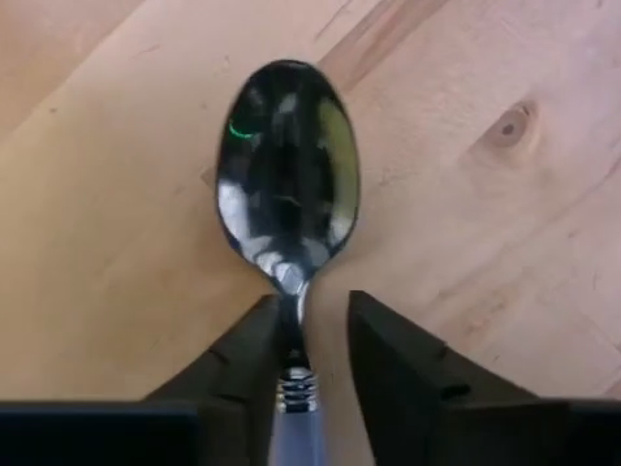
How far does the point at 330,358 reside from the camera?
10.5cm

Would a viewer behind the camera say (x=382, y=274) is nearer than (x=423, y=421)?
No

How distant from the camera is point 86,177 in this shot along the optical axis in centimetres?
10.0

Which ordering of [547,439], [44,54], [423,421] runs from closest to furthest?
[547,439]
[423,421]
[44,54]

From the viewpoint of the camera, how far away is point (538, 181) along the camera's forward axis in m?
0.11

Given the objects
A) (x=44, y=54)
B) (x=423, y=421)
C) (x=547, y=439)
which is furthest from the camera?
(x=44, y=54)

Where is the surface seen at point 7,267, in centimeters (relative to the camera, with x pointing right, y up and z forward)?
(-7.6, -0.9, 9.8)

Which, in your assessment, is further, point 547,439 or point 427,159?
point 427,159

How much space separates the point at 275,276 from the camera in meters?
0.10

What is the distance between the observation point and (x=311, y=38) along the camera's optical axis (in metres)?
0.10

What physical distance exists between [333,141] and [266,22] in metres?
0.04

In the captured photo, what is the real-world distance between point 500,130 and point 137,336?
103mm

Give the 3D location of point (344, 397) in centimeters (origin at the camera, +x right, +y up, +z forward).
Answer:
(0.8, -4.1, 10.6)

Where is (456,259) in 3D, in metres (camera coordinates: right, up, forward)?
(0.036, -0.007, 0.107)

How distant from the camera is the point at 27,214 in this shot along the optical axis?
0.10 m

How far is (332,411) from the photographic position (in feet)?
0.35

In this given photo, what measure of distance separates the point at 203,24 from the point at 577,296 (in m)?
0.11

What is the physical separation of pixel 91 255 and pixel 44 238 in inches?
0.49

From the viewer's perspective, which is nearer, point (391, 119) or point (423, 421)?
point (423, 421)

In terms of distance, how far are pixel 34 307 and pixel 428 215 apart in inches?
3.97

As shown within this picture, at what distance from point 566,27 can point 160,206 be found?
10.9 cm

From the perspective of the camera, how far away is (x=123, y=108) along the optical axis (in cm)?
10.0

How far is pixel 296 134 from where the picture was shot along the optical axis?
91 mm
